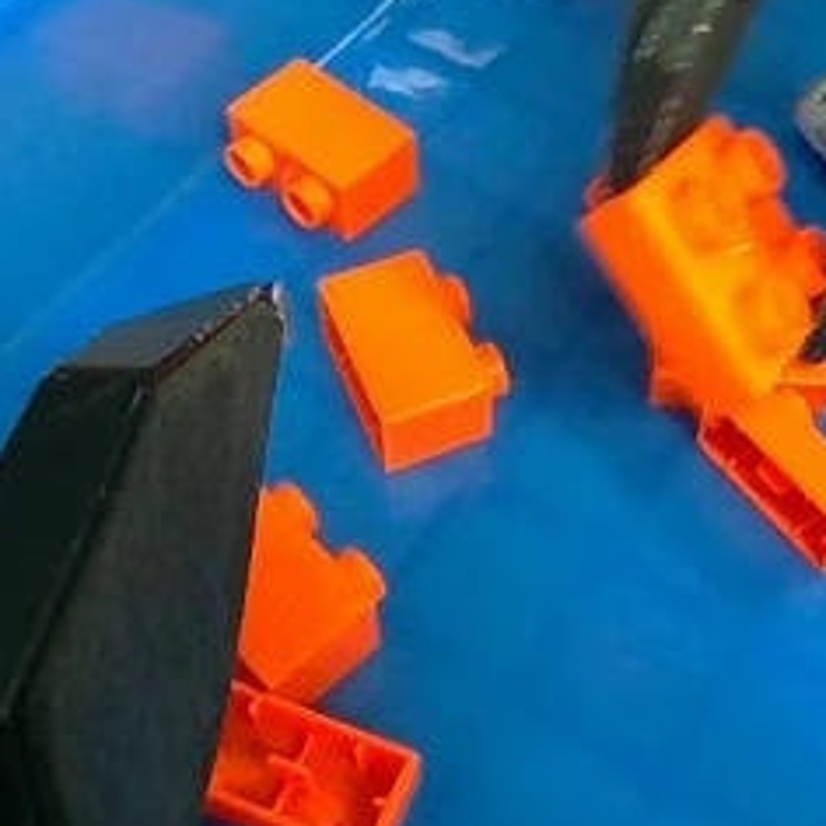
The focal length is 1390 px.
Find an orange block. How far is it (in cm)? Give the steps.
Position in the image: (421, 383)
Opposite edges: (382, 260), (449, 448)
Apparent size = √((449 - 382)² + (448 - 260)²) = 200 px
Real size ≈ 3.3 cm
Depth = focal length · real size / apparent size = 1390 · 3.3 / 200 = 22.9 cm
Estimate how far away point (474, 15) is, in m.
0.289
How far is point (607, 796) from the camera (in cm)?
19.0
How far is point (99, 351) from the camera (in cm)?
8.2
